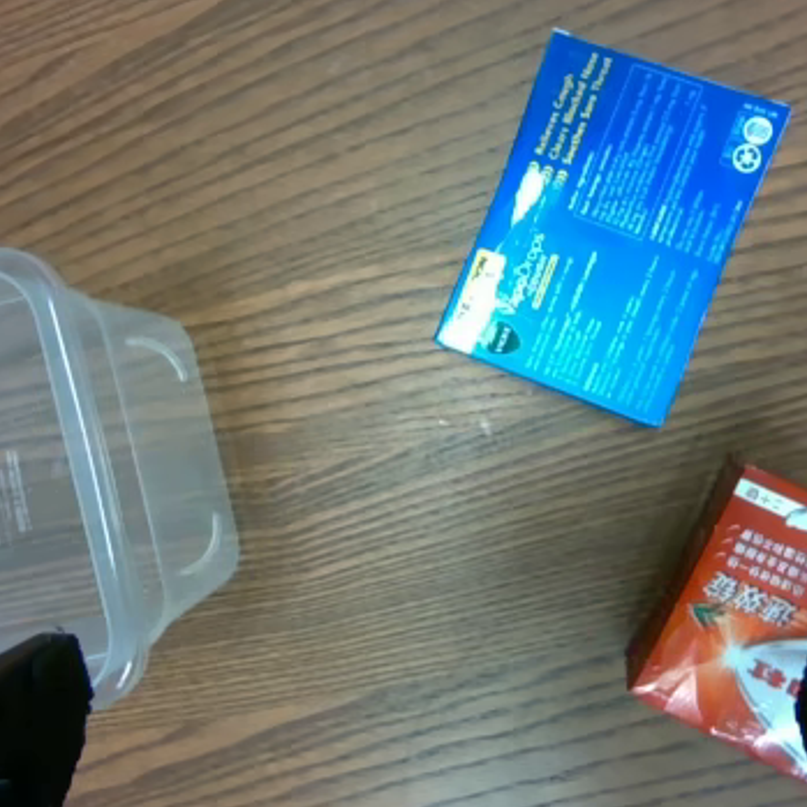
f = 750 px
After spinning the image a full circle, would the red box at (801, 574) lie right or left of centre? right
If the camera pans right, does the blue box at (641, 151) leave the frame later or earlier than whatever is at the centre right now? later
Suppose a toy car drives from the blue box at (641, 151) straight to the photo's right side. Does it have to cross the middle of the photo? no
